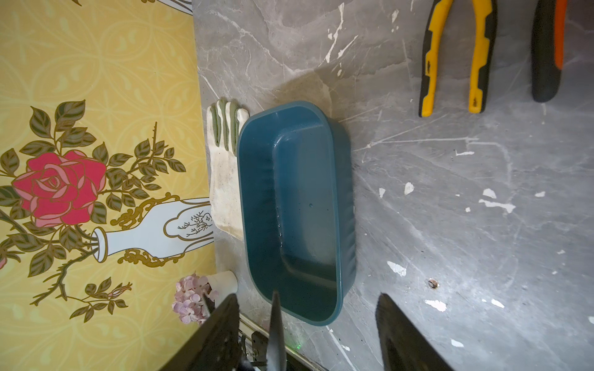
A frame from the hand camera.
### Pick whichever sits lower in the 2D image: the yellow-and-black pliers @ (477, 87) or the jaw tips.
The jaw tips are lower in the 2D image.

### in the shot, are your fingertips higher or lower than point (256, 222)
The fingertips are lower in the shot.

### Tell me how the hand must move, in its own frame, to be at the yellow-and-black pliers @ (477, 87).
It's 14.1 cm right, 8.0 cm up and 12.6 cm forward in the gripper's frame.

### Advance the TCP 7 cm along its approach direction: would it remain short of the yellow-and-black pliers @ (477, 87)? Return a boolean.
True

